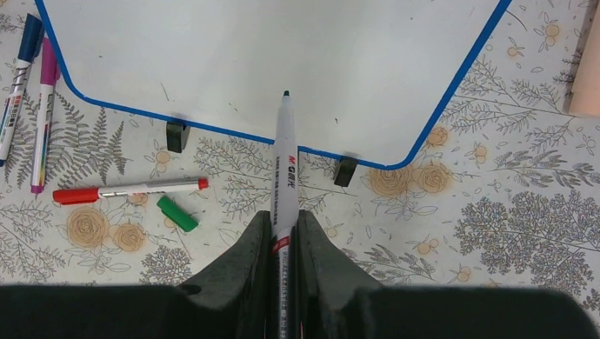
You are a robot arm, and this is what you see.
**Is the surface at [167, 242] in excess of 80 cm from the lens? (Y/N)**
N

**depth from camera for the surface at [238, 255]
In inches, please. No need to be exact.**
The camera is 4 in from the surface at [238, 255].

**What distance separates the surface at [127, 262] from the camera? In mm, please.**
About 348 mm from the camera.

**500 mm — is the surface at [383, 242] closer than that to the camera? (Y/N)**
Y

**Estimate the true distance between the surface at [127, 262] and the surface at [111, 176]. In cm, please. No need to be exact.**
Somewhere around 8 cm.

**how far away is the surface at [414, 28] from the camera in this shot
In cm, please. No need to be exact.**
The depth is 24 cm.

